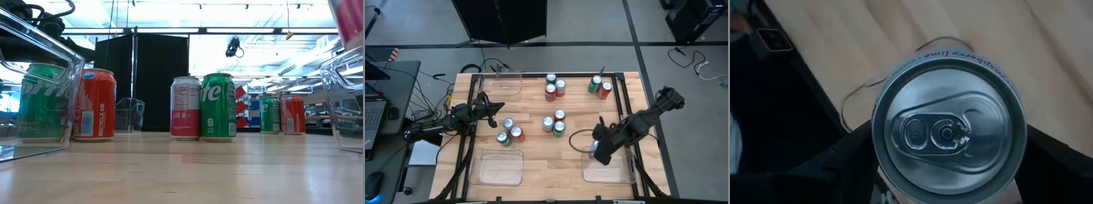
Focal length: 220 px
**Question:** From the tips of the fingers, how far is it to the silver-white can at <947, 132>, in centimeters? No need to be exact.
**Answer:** 3cm

